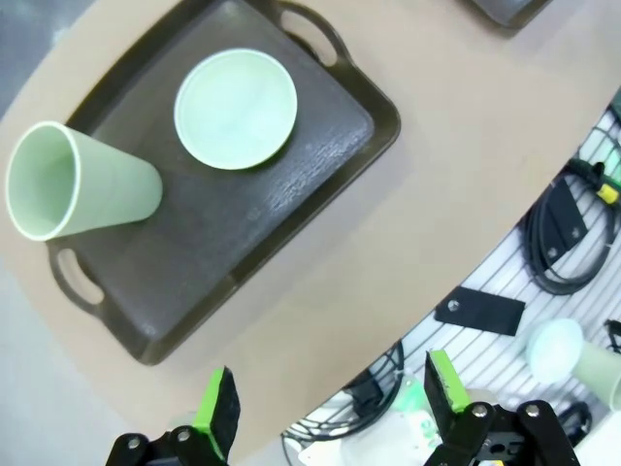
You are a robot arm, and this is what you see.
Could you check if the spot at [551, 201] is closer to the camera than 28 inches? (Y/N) Y
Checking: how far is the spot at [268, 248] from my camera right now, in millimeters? roughly 345 millimeters
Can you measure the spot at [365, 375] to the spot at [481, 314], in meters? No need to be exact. roughly 0.20 meters
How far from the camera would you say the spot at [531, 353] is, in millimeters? roughly 457 millimeters
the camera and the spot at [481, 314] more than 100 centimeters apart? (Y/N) N
